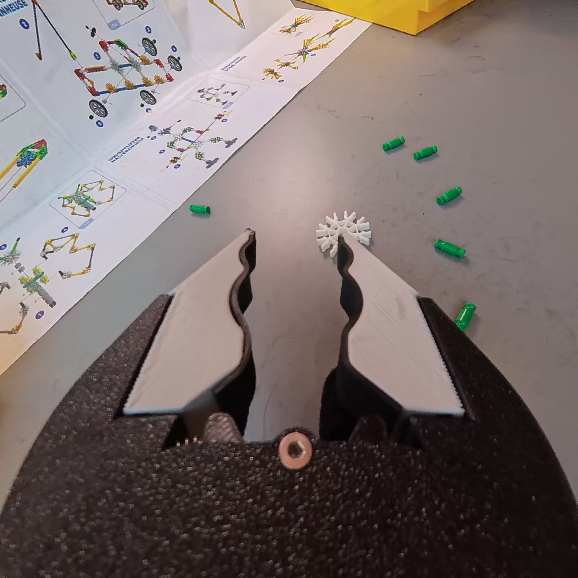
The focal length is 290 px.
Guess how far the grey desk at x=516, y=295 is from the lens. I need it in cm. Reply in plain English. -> Its depth is about 16cm.
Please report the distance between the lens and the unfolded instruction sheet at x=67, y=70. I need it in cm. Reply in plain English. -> It's about 28cm away.
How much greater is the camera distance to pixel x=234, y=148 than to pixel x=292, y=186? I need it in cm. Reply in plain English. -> Pixel x=234, y=148 sits 4cm further back.
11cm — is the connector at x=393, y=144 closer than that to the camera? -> Nope.
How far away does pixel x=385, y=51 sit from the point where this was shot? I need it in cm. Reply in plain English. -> Close to 30cm.
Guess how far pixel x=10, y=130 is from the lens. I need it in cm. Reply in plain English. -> 26cm or so.
